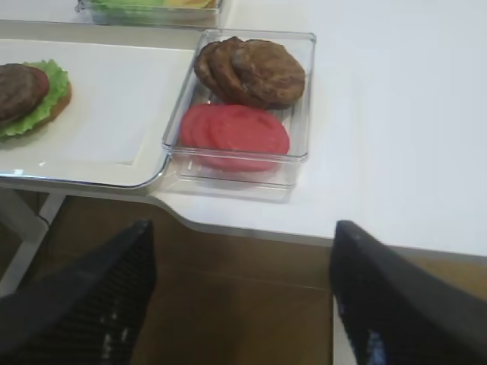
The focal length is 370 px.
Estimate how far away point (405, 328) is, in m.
0.07
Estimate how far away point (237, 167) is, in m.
0.35
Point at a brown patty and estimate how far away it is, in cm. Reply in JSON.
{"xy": [269, 72], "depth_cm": 39.4}
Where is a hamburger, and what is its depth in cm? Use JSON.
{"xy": [36, 87], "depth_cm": 39.9}
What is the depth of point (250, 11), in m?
0.56
